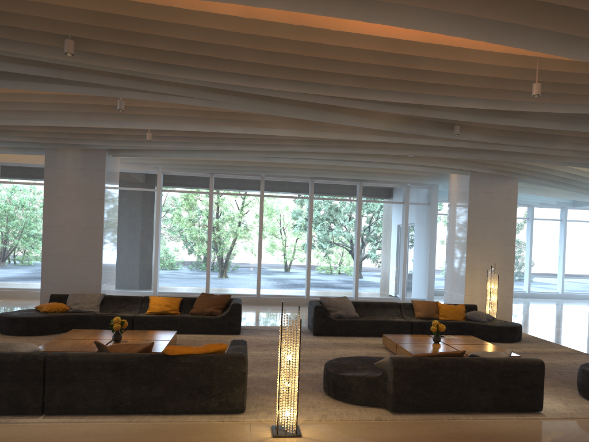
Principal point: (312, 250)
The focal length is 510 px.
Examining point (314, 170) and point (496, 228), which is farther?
point (314, 170)

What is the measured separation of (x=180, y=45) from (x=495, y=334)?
7.33 meters

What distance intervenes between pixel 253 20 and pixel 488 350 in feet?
18.3

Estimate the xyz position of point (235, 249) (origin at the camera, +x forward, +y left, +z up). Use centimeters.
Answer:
(1414, 212, 3)

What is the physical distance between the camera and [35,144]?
35.0 feet

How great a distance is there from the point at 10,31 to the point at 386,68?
3.90 meters

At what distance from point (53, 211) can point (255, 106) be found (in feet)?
21.3

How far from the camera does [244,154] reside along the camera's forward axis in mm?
10713

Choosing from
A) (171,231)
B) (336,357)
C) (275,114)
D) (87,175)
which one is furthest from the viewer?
(171,231)

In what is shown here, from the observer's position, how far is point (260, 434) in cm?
456

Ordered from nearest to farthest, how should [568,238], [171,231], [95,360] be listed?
[95,360] → [171,231] → [568,238]

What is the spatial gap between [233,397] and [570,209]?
1843 cm

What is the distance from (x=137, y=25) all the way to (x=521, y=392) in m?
5.42

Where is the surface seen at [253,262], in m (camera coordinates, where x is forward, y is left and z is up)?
(14.22, 1.62, -0.34)

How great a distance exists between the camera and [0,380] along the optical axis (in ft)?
15.4

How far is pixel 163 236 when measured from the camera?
13.9 metres

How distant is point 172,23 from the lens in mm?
5149

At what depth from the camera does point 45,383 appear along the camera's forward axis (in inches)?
189

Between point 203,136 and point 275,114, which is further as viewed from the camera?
point 203,136

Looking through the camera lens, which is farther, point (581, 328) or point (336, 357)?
point (581, 328)

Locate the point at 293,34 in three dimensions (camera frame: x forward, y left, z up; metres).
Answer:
(5.30, 0.20, 2.25)

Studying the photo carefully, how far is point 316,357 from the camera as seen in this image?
7.66m

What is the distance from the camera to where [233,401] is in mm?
4984
